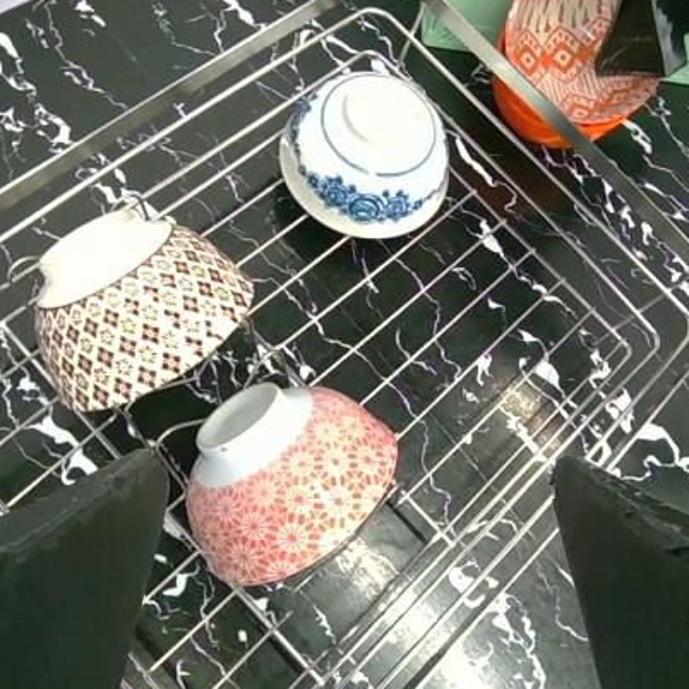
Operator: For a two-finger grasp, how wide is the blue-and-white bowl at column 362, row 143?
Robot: 0.110 m
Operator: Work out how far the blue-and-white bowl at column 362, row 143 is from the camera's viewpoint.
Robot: 0.408 m
